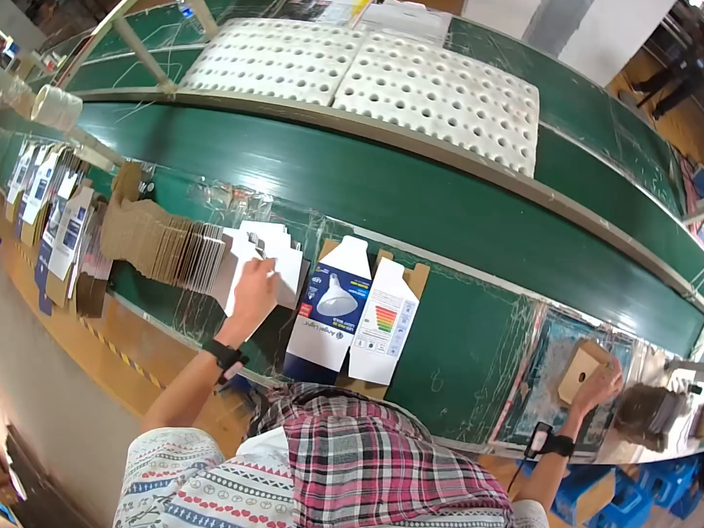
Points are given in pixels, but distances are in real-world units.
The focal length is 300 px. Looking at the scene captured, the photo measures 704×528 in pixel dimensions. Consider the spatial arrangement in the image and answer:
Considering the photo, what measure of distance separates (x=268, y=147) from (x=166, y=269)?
39.3 centimetres

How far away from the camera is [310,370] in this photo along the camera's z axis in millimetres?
601

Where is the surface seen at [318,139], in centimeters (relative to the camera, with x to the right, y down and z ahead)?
(-8.1, -30.3, 68.9)

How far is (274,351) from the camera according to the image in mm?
648

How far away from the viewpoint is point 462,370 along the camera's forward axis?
621 millimetres

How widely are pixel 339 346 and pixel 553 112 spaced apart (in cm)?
94.9

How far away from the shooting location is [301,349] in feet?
1.946

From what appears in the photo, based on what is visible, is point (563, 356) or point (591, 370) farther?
point (563, 356)

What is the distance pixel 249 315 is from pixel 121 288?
1.795ft

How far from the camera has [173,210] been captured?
2.321 feet

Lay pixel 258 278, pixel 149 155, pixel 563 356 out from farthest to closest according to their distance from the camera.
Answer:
pixel 149 155 → pixel 563 356 → pixel 258 278

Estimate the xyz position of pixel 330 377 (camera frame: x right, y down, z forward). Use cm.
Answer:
(-4.4, 23.4, 59.4)

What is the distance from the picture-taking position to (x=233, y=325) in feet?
1.417

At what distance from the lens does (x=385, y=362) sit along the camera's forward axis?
0.612 meters

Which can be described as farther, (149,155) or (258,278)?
(149,155)

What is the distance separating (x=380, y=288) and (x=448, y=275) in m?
0.166

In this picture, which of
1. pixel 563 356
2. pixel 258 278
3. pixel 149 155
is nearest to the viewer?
pixel 258 278

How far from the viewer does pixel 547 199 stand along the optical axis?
2.009 ft

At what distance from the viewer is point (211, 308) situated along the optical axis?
0.660 metres

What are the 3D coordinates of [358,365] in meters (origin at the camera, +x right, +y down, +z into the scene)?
(0.013, 0.207, 0.588)

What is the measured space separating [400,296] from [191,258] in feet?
1.453

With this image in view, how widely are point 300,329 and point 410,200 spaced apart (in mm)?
370
